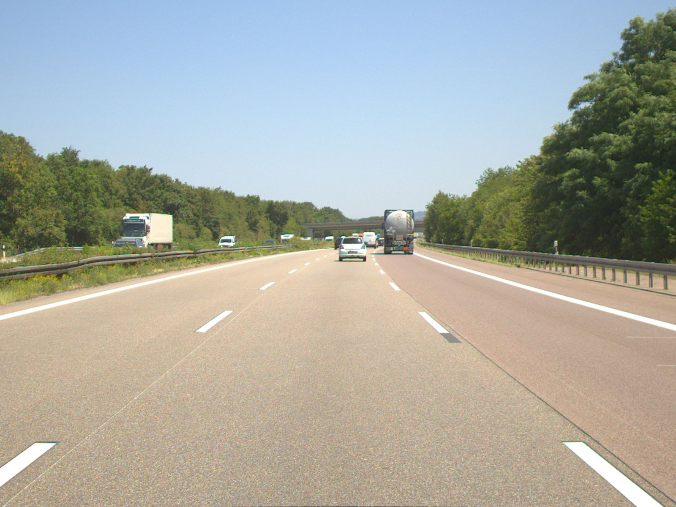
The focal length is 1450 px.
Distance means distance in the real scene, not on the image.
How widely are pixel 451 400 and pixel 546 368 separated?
3.66 metres

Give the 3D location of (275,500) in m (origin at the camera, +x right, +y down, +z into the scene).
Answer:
(-0.36, 1.41, 8.32)

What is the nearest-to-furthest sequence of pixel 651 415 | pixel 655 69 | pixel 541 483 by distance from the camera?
pixel 541 483 → pixel 651 415 → pixel 655 69

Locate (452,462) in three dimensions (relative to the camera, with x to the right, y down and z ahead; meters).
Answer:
(0.78, 1.41, 9.80)

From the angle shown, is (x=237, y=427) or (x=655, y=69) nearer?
(x=237, y=427)

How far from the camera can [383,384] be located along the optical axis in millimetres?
14939

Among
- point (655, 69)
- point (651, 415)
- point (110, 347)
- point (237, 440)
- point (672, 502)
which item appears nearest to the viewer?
point (672, 502)

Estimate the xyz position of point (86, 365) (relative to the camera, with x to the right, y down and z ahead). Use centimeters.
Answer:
(-290, 129, 1674)

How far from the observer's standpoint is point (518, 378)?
15.6 m

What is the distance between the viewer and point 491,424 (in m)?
11.8

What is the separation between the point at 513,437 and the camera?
11.1 meters

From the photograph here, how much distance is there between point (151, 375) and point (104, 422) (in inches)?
157

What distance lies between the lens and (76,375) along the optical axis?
616 inches

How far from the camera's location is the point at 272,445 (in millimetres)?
10475

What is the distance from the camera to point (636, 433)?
37.3ft

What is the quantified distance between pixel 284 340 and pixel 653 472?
11.7 meters

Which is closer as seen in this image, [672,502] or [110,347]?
[672,502]

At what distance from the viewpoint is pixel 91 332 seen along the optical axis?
2251cm

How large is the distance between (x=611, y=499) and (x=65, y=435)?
14.4 feet

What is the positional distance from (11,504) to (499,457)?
3.53 m

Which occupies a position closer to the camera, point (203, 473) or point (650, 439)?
point (203, 473)

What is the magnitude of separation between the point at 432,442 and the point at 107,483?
2.93 m

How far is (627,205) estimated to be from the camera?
78.3 metres
